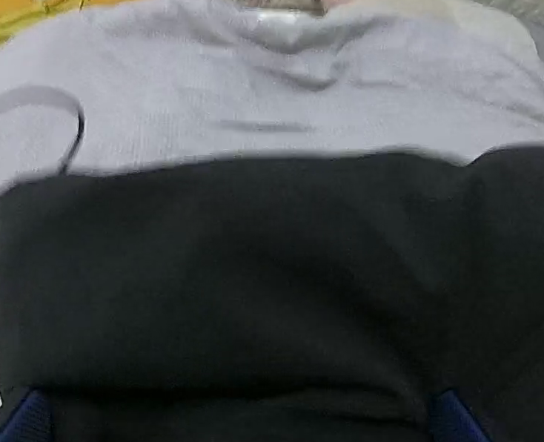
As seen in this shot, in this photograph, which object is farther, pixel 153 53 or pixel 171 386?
pixel 153 53

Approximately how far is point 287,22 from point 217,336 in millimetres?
516

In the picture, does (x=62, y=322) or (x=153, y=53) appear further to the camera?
(x=153, y=53)

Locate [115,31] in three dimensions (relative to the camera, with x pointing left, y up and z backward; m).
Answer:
(0.183, 0.231, -0.493)

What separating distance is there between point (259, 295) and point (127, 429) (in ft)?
0.161

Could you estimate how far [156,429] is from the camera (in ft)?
0.343

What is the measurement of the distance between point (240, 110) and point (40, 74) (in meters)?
0.223

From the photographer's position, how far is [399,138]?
0.471 meters

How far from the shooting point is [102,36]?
1.593 feet

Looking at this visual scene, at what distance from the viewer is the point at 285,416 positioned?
0.108 m

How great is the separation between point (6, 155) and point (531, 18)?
117.1 centimetres

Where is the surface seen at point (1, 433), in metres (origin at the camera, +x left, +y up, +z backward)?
(0.058, -0.045, -0.078)

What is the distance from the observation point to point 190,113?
1.388 ft

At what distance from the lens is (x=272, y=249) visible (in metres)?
0.119

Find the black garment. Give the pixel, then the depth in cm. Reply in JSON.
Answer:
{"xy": [283, 303], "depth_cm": 11.5}

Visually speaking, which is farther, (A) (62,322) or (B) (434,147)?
(B) (434,147)

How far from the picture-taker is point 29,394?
0.095m

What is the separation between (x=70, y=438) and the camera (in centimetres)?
9.7

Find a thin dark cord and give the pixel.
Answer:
(24,124)
